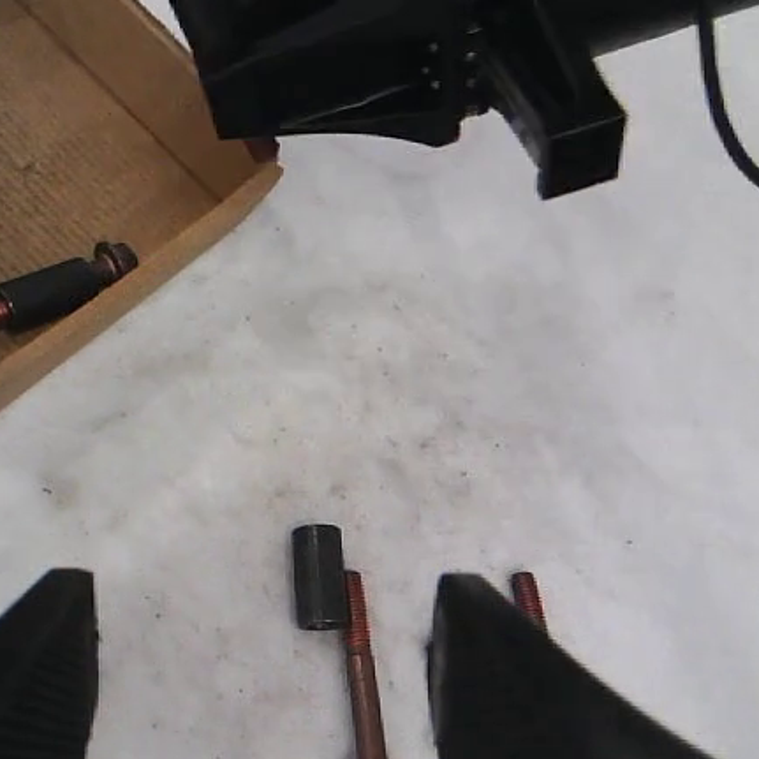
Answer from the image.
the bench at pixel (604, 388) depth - 40 cm
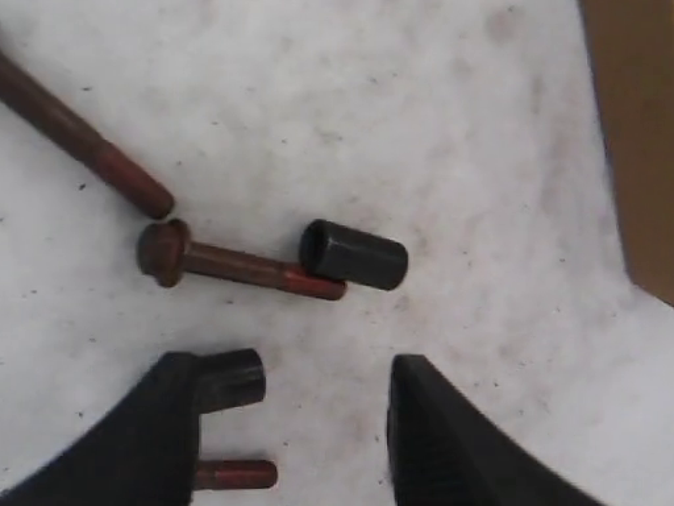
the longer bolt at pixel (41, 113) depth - 16 cm
